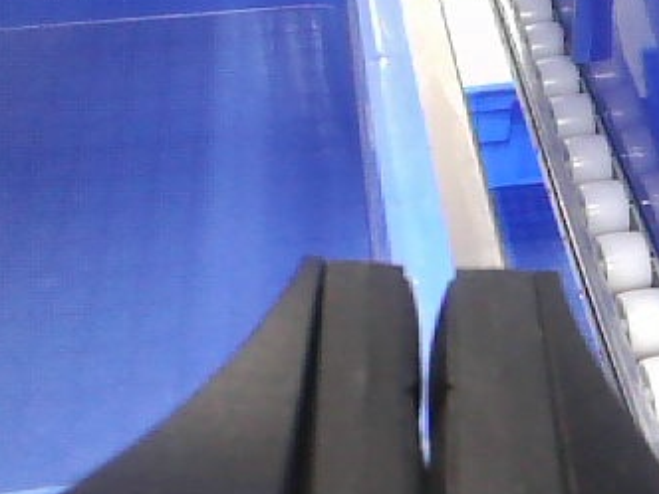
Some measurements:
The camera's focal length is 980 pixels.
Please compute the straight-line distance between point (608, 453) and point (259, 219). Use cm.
Close to 38.9 cm.

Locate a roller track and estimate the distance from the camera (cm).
(584, 183), 49.7 cm

